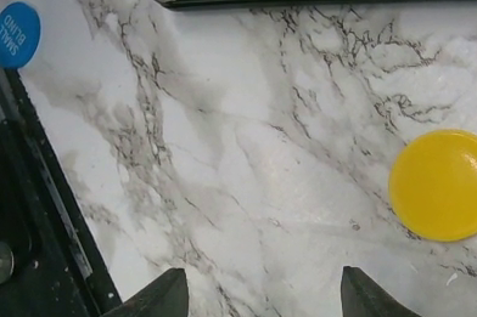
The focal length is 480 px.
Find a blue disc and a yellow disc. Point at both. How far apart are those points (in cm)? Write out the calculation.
Blue disc: at (16, 35), depth: about 35.3 cm
Yellow disc: at (448, 179), depth: about 21.1 cm
Difference across the image: about 29.6 cm
Depth difference = 35.3 - 21.1 = 14.2 cm
Straight-line distance = sqrt(difference across the image^2 + depth difference^2) = sqrt(29.6^2 + 14.2^2) = 32.8 cm
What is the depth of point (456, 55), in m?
0.217
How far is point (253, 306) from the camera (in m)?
0.255
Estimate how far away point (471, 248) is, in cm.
20.9
